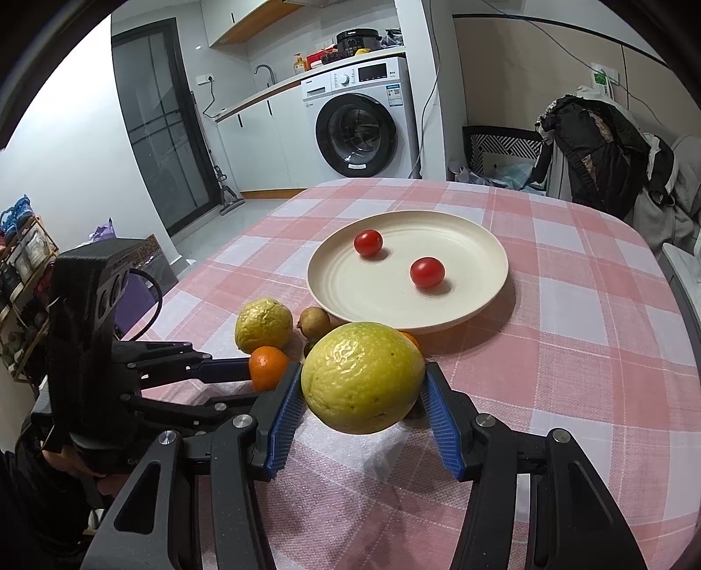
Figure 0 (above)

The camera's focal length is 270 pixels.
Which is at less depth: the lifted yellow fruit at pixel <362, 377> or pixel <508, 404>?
the lifted yellow fruit at pixel <362, 377>
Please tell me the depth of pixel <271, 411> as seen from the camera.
The depth is 8.2 cm.
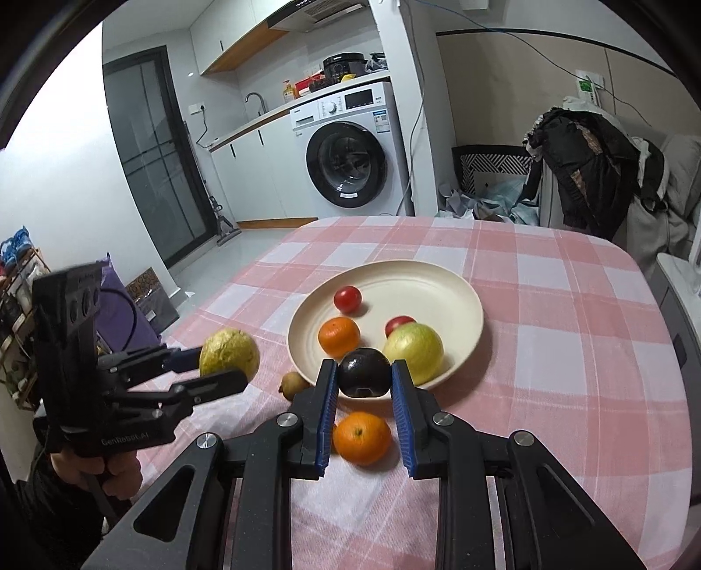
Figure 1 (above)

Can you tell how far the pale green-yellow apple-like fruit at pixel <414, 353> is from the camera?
I'd estimate 19.1 cm.
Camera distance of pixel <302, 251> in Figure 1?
About 47.8 cm from the camera.
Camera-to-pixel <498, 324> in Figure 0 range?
20.1 cm from the camera.
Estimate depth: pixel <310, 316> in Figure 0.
The depth is 21.2 cm.
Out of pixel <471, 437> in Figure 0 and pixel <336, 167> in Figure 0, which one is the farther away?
I'd go with pixel <336, 167> in Figure 0.
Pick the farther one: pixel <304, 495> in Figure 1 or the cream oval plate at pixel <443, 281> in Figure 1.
I think the cream oval plate at pixel <443, 281> in Figure 1.
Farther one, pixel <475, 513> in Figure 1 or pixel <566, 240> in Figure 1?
My answer is pixel <566, 240> in Figure 1.
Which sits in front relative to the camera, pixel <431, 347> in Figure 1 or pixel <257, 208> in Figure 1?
Pixel <431, 347> in Figure 1 is nearer the lens.
